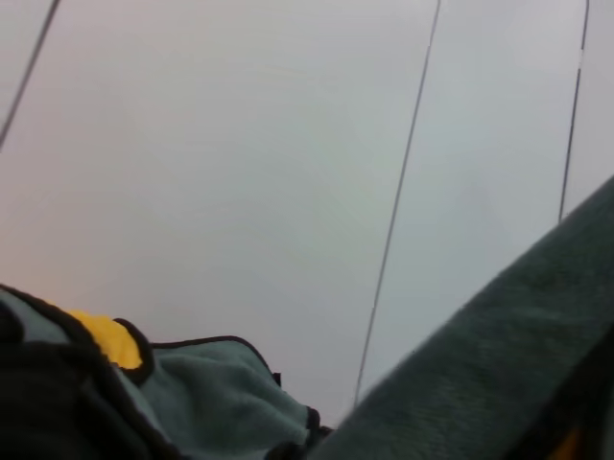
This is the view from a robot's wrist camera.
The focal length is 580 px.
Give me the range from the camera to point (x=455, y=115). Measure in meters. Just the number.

0.819

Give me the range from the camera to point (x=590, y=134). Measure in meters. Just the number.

1.051

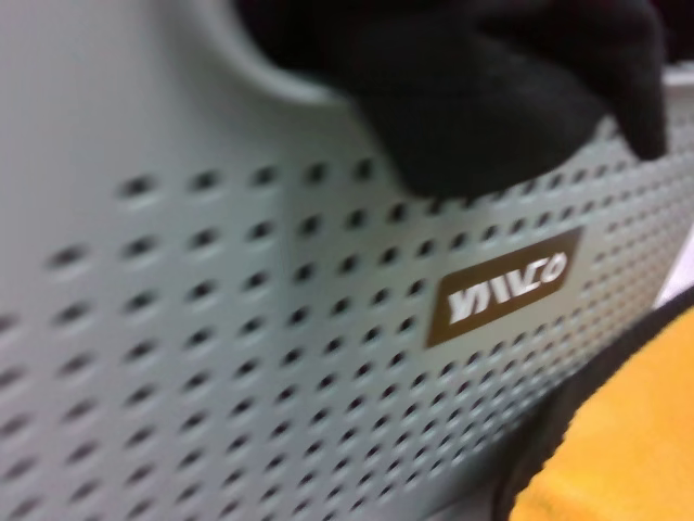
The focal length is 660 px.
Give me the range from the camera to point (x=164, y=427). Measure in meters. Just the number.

0.151

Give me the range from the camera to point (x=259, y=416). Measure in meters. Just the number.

0.168

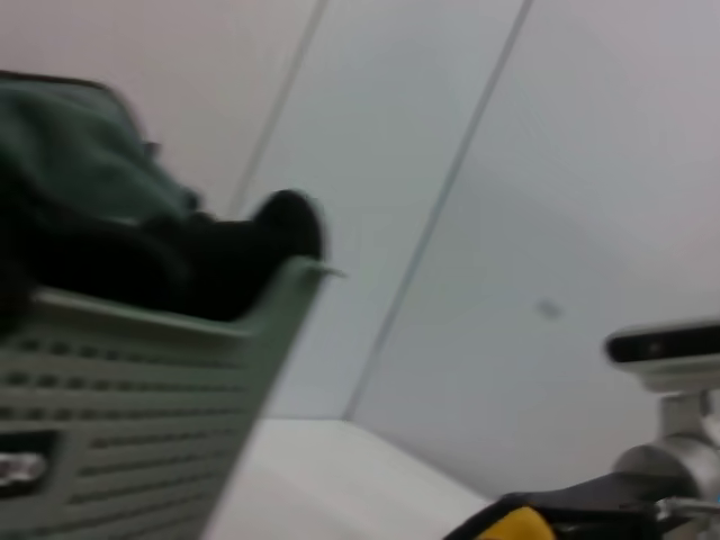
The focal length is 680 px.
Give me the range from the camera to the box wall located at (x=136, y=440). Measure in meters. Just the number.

0.245

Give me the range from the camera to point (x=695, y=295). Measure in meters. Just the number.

0.881

